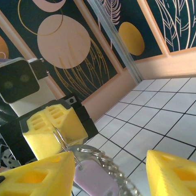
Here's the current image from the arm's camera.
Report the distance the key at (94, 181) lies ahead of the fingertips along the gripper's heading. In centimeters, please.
Roughly 1.7 centimeters ahead of the tips.

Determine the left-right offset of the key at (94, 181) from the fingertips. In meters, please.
0.012 meters left or so.

